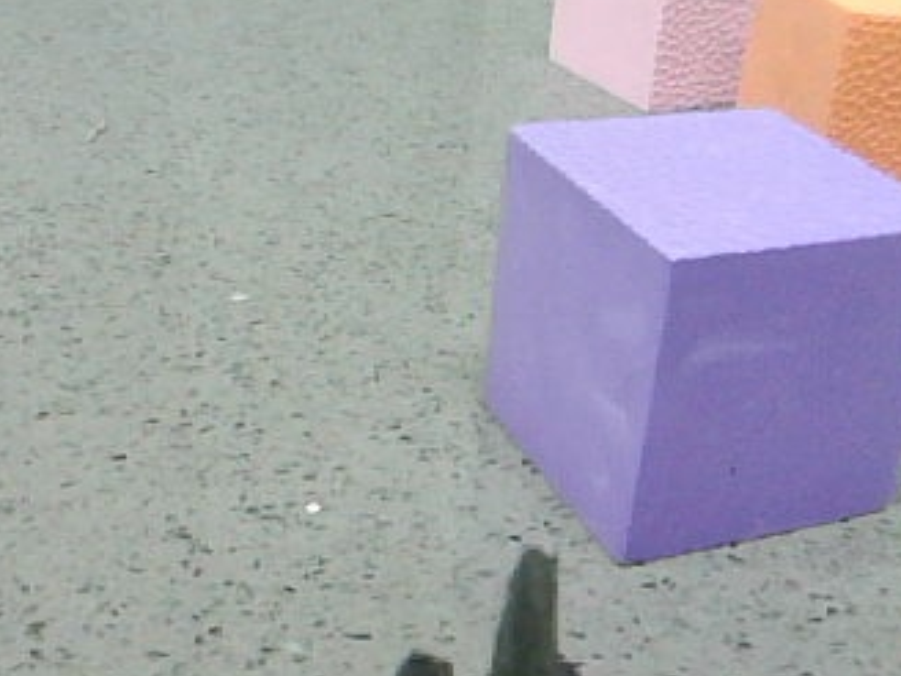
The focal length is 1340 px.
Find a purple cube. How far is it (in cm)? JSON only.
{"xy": [715, 331], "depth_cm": 21.6}
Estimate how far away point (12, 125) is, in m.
0.391
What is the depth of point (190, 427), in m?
0.262
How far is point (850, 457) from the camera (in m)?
0.247
